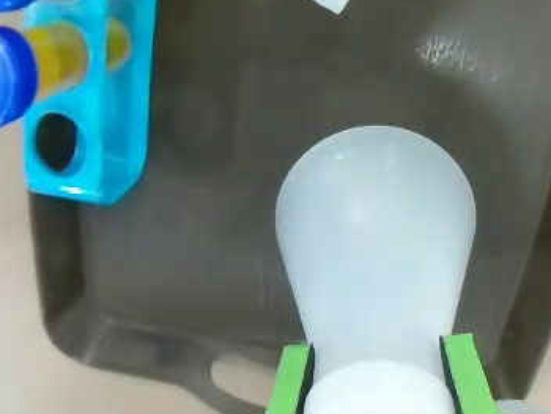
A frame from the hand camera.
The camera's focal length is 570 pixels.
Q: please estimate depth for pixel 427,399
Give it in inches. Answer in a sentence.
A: The z-distance from the camera to pixel 427,399 is 4.6in.
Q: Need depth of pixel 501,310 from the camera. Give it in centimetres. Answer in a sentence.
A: The distance from the camera to pixel 501,310 is 30.6cm.
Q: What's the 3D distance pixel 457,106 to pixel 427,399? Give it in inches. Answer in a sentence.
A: The real-world distance between pixel 457,106 and pixel 427,399 is approximately 7.1in.
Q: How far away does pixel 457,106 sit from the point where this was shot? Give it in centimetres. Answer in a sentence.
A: Pixel 457,106 lies at roughly 26.4cm from the camera.
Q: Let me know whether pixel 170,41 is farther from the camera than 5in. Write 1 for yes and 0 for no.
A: 1
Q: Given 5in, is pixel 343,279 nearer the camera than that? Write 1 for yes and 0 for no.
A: 0
